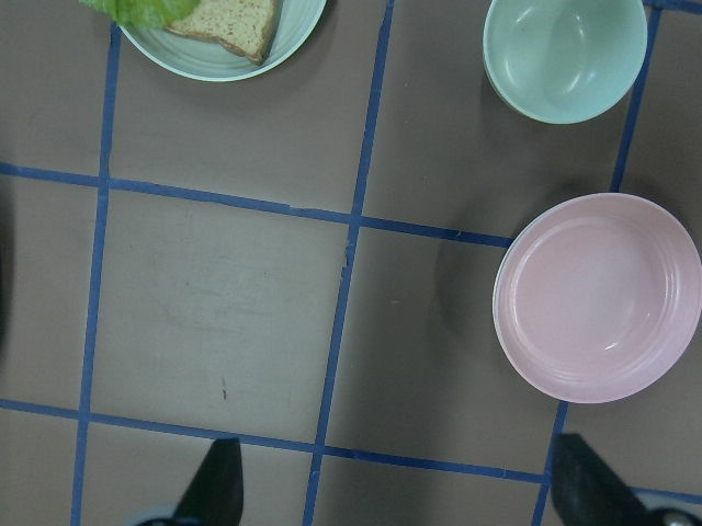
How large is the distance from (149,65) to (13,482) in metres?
0.452

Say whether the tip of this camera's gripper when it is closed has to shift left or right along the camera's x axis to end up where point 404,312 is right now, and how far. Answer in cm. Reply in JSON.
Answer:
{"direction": "right", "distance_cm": 3.6}

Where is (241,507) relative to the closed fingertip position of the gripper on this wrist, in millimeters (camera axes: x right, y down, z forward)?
(-45, 14, -11)

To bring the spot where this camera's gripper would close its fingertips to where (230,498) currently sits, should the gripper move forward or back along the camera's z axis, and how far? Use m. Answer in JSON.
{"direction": "back", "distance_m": 0.026}

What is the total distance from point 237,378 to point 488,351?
0.256 metres

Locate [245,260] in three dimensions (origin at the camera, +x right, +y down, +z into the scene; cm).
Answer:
(-10.8, -0.2, 49.6)

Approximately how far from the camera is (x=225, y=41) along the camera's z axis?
1.453 ft

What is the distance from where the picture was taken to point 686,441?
1.735ft

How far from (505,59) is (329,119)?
170mm

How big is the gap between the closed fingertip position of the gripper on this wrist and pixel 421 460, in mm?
402

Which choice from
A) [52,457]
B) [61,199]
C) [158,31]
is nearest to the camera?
[158,31]

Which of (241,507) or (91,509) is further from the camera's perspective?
(91,509)

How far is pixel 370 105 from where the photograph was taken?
0.475 metres

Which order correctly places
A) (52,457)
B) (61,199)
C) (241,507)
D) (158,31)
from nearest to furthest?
(241,507) < (158,31) < (61,199) < (52,457)

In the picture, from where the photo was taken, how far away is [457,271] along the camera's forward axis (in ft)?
1.639

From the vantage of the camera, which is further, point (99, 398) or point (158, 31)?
point (99, 398)

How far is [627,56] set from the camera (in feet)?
1.416

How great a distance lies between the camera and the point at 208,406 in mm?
518

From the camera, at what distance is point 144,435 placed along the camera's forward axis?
0.522 metres

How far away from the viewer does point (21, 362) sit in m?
0.510

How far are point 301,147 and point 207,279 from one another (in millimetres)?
158

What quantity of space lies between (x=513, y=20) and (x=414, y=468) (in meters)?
0.449

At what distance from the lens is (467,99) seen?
1.560 ft

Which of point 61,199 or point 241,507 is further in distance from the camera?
point 61,199

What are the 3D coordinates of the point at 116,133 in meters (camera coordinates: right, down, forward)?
(-0.225, -0.122, 0.478)

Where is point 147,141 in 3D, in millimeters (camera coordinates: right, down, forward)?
(-197, -114, 479)

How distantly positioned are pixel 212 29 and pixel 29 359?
371 mm
